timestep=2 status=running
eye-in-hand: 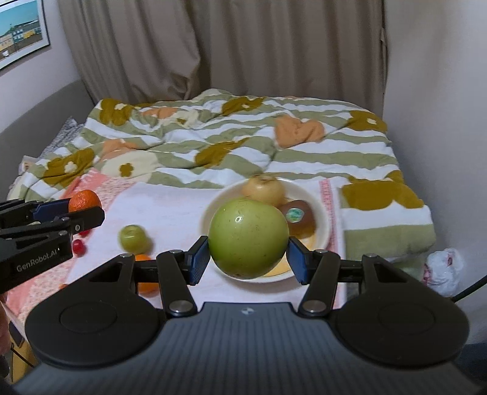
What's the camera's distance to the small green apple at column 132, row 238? 12.6 inches
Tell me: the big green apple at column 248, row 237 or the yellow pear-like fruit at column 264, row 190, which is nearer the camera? the big green apple
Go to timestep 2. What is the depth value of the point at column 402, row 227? 16.5 inches
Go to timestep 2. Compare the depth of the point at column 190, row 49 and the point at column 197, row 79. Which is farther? the point at column 197, row 79
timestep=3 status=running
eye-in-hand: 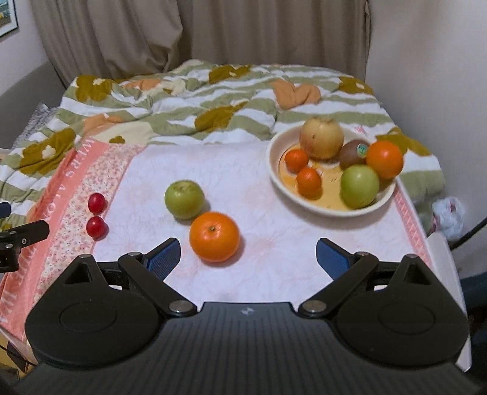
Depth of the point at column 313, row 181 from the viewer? 11.2 inches
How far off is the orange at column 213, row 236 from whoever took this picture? 9.2 inches
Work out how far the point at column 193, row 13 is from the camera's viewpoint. 38.8 inches
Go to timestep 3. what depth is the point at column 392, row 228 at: 10.3 inches
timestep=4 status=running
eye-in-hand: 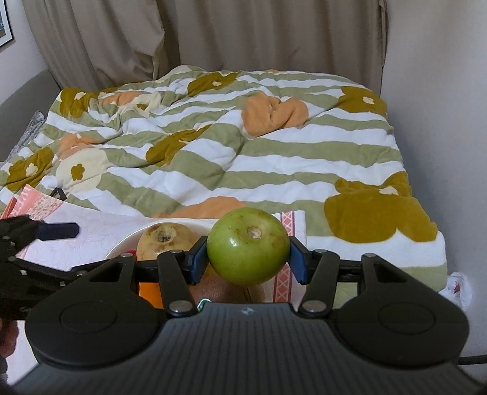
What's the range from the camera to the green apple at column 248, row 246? 4.3 inches
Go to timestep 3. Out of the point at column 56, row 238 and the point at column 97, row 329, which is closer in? the point at column 97, row 329
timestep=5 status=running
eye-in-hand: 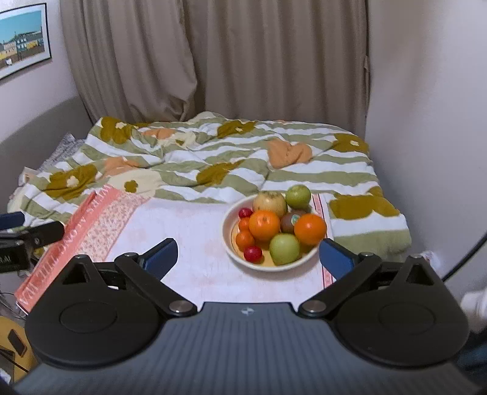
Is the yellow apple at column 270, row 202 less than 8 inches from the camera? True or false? false
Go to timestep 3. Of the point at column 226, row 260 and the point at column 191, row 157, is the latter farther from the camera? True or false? true
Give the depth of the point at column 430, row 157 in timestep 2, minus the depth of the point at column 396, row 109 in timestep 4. -5.3 inches
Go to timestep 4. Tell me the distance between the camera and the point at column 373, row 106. 27.8 inches
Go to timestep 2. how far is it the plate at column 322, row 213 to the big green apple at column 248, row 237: 9.4 inches
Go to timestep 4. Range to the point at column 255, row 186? 21.4 inches
